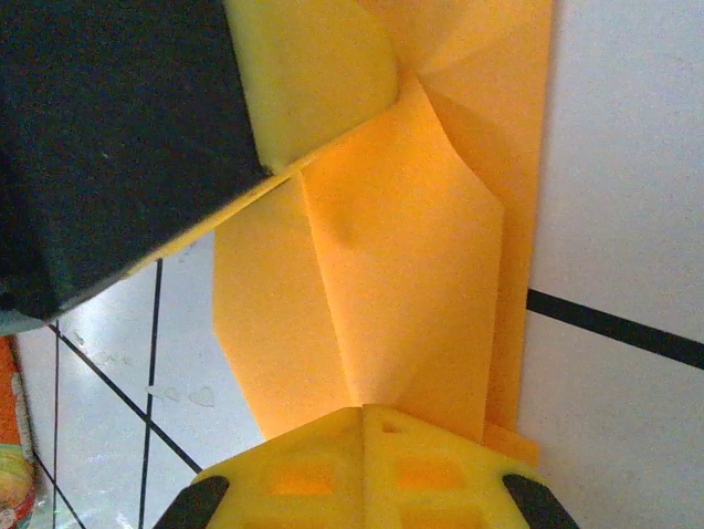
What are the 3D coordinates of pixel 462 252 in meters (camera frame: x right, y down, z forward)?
(0.022, -0.002, 0.085)

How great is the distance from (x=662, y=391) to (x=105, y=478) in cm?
24.0

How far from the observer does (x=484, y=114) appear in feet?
0.28

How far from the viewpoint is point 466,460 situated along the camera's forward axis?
6.7cm

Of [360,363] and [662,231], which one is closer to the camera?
[662,231]

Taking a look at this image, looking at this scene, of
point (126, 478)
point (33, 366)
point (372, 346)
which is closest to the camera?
point (372, 346)

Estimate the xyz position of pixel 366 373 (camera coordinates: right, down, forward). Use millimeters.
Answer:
(3, 25, 100)

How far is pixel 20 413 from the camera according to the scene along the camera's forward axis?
0.895 feet

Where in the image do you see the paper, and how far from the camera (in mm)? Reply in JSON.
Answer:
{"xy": [408, 242], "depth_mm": 91}

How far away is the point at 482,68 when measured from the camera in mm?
84

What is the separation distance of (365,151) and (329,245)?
0.93 inches

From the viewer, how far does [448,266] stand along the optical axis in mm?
87

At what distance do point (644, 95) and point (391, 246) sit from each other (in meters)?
0.05

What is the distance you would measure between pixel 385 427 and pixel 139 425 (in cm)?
14.9

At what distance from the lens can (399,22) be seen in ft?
0.30

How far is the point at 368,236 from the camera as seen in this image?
9.7 cm

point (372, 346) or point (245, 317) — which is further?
point (245, 317)

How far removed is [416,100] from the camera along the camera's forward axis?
0.294 feet
